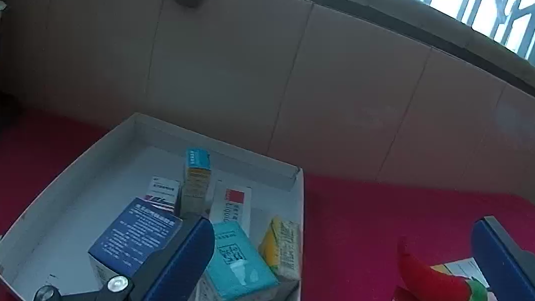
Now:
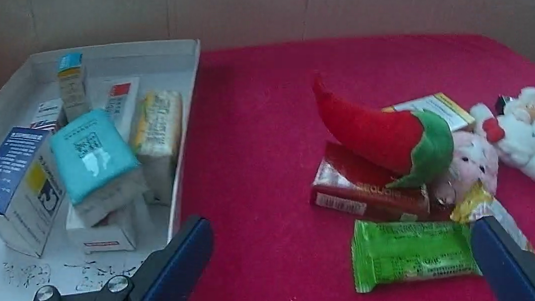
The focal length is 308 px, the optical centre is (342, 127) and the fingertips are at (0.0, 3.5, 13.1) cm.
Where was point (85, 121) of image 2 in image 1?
[224, 230]
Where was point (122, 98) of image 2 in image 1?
[238, 206]
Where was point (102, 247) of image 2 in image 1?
out of view
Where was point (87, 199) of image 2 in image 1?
[235, 300]
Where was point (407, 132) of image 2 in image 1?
[460, 293]
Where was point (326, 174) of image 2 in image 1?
out of view
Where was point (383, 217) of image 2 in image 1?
out of view
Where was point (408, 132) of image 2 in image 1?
[460, 294]
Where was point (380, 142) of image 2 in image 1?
[440, 296]
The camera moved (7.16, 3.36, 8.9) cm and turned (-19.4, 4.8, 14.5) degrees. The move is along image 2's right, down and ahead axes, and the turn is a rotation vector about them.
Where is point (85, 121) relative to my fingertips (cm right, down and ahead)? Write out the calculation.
In image 1: (224, 230)
Lens distortion: too large to triangulate
Depth ≈ 15.6 cm
Right of the camera ≈ -17.6 cm
Down from the camera ≈ -0.4 cm
From the fingertips = (right, down, depth) − fingertips = (-17.6, -0.4, 15.6) − (0.0, 3.5, 13.1) = (-17.6, -3.9, 2.5) cm
Between the fingers? no
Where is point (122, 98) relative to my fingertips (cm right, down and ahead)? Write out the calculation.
In image 1: (238, 206)
Lens distortion: too large to triangulate
Depth ≈ 22.4 cm
Right of the camera ≈ -19.7 cm
Down from the camera ≈ -2.6 cm
From the fingertips = (right, down, depth) − fingertips = (-19.7, -2.6, 22.4) − (0.0, 3.5, 13.1) = (-19.7, -6.1, 9.3) cm
Between the fingers? no
